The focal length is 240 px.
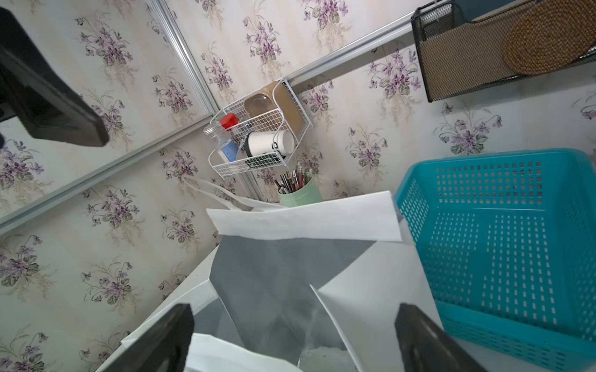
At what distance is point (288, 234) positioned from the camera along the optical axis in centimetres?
24.4

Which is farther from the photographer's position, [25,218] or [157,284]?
[157,284]

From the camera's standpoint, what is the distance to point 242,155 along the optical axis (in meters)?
0.701

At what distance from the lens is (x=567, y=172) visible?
15.88 inches

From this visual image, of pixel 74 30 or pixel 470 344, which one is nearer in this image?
pixel 470 344

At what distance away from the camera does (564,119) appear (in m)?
0.452

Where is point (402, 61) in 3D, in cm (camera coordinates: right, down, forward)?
(23.7, -26.3, 53.8)

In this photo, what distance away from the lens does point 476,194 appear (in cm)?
50.9

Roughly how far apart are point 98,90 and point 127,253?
1.465 feet

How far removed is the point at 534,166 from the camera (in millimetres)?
436

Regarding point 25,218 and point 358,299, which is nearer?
point 358,299

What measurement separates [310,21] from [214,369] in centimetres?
66.9

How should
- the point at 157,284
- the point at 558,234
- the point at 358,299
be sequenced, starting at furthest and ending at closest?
the point at 157,284 → the point at 558,234 → the point at 358,299

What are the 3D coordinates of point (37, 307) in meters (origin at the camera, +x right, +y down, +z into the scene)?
(-0.622, 0.271, 0.543)

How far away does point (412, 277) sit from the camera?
0.177 metres

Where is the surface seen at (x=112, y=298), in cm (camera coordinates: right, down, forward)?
(-52.8, 29.9, 65.3)

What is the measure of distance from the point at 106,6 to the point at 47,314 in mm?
793

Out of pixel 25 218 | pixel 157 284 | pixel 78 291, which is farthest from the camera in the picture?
pixel 157 284

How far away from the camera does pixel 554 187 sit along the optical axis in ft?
1.392

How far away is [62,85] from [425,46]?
1.597 ft

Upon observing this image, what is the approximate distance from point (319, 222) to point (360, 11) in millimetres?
523

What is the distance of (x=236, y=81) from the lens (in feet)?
2.626

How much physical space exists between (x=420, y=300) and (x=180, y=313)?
0.165m
